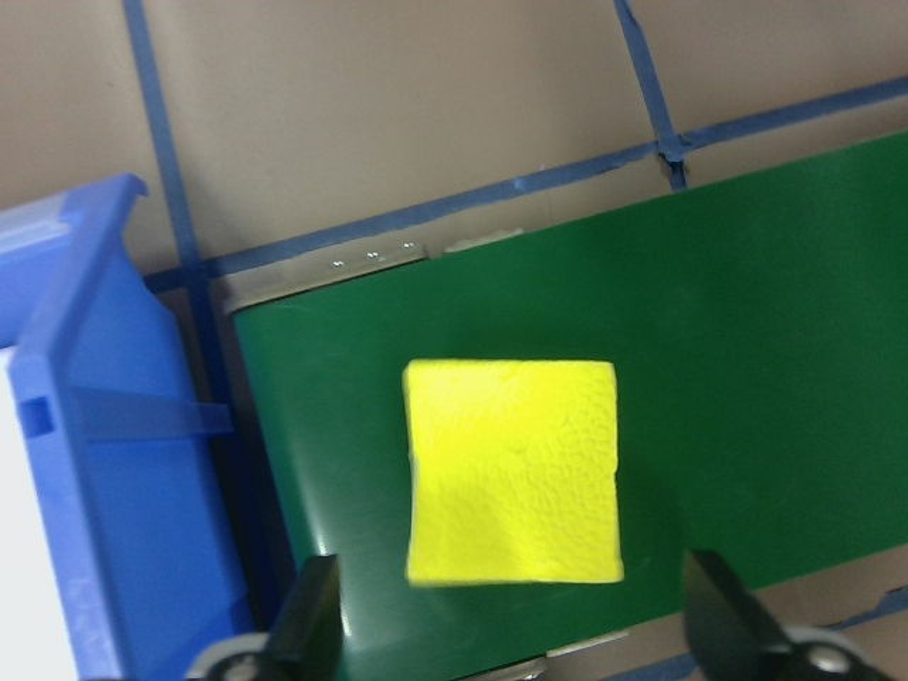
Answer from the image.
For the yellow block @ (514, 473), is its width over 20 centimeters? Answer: no
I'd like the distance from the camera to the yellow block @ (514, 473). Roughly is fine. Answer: That's 22 centimeters.
